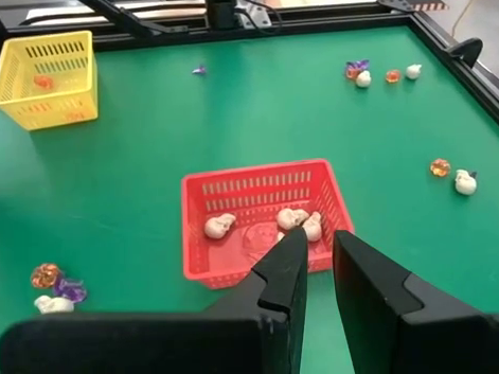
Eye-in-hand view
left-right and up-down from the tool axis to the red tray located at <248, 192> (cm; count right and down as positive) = -6, 8
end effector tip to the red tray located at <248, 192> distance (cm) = 27
